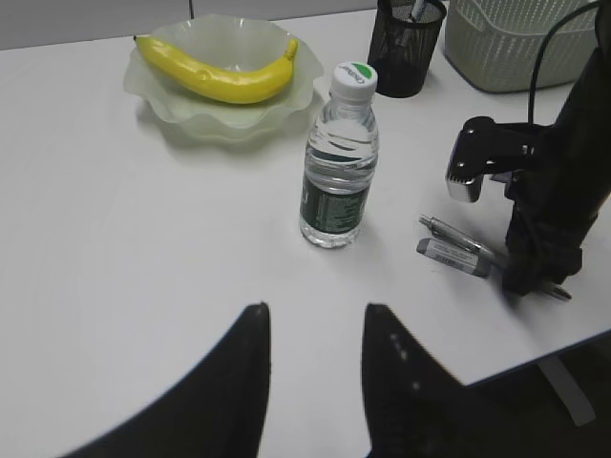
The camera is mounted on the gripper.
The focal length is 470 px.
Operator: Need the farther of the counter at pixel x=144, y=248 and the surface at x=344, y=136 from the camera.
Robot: the counter at pixel x=144, y=248
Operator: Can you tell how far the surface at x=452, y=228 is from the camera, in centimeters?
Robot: roughly 44.6 cm
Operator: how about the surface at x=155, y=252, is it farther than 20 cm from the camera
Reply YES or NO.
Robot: YES
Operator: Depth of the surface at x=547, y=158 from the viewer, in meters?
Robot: roughly 0.323 m
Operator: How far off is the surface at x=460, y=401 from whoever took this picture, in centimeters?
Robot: roughly 7.6 cm
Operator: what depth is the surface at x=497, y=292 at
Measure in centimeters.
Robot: roughly 41.5 cm
